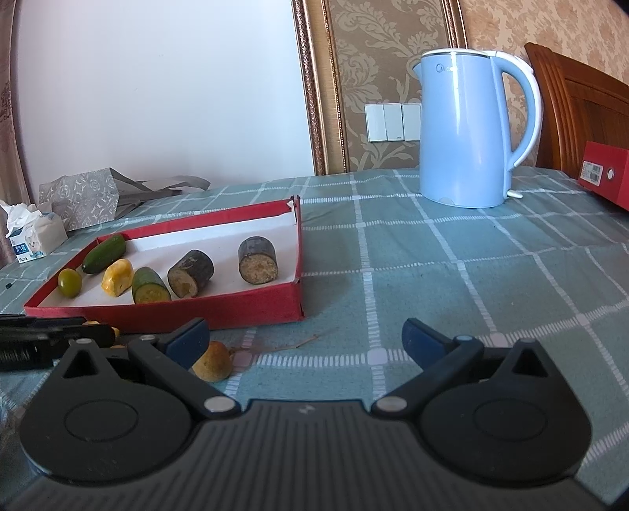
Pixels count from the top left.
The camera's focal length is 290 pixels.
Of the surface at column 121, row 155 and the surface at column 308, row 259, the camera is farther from the surface at column 121, row 155.
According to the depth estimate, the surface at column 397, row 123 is 618 mm from the camera.
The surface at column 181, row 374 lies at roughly 67 mm from the camera.
